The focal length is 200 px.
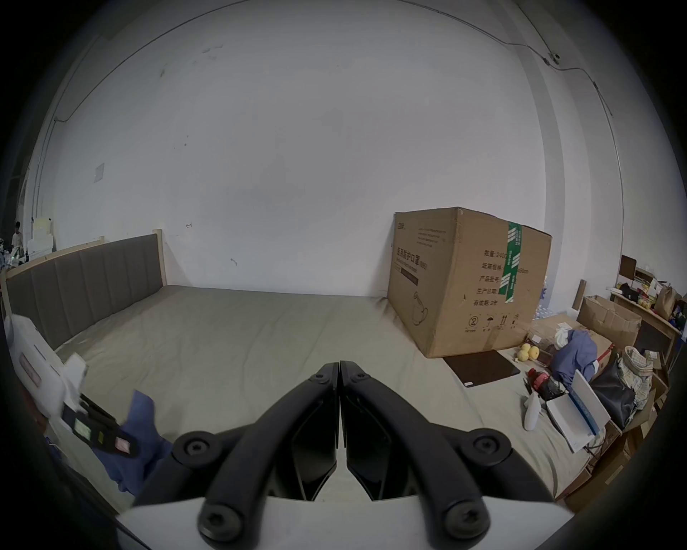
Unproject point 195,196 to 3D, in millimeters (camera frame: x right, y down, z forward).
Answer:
(-896, -479, 959)

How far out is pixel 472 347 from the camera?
617mm

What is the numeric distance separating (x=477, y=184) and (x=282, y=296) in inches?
54.81

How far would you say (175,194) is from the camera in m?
0.937

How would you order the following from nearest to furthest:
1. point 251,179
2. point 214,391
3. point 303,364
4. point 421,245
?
point 214,391 → point 303,364 → point 421,245 → point 251,179

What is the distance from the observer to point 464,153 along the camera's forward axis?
3.249ft

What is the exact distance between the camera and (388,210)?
1.072 meters

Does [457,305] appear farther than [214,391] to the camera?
Yes

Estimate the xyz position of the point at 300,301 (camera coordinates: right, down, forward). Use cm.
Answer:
(-21.9, 13.3, 102.0)

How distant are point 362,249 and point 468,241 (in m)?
0.660

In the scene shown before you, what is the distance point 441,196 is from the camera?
1064 mm

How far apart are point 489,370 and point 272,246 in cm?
115.2

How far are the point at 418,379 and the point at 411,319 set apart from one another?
0.306 metres

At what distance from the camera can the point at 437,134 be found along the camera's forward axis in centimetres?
95.4

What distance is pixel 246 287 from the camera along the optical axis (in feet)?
3.711

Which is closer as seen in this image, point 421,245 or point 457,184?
point 421,245

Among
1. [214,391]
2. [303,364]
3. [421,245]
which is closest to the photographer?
[214,391]

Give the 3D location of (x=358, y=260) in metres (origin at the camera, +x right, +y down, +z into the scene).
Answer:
(0.085, -0.083, 1.137)

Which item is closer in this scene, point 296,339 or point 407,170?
point 296,339

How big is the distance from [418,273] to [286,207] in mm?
754

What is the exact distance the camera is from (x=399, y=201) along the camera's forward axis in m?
1.061

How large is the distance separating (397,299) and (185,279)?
4.338ft

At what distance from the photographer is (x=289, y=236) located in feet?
3.527
